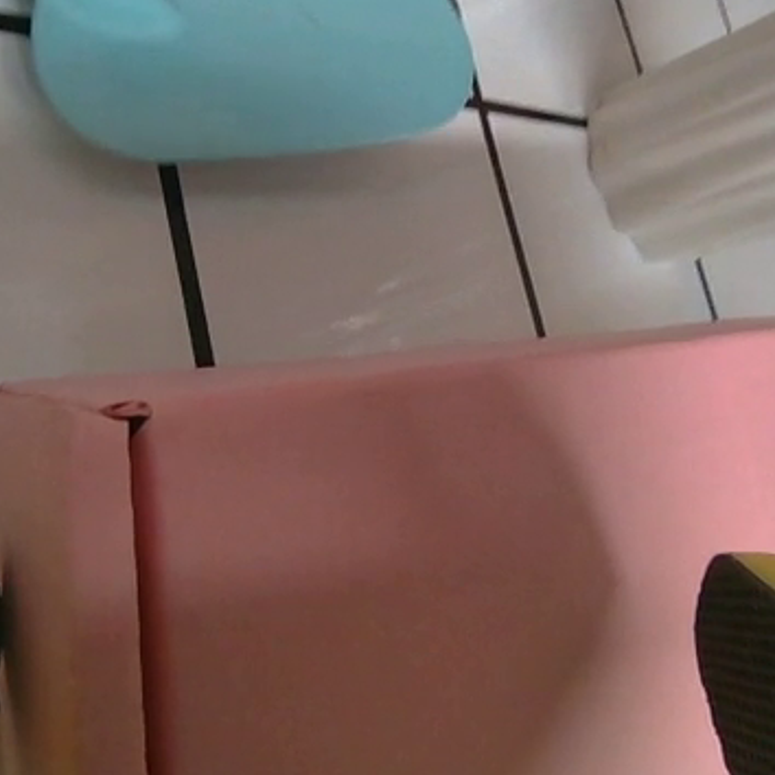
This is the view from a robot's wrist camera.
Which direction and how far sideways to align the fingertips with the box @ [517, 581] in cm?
Right: 1.9 centimeters

